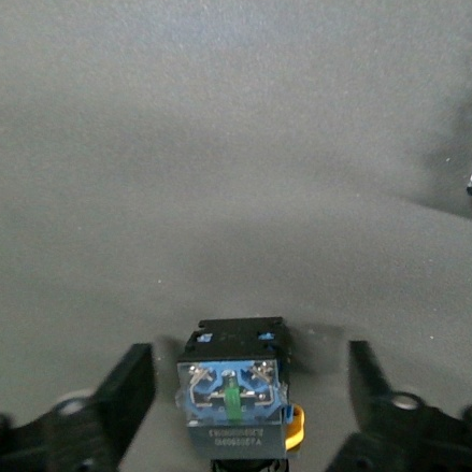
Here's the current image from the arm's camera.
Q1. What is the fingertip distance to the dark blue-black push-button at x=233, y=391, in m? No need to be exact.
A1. Approx. 0.03 m.

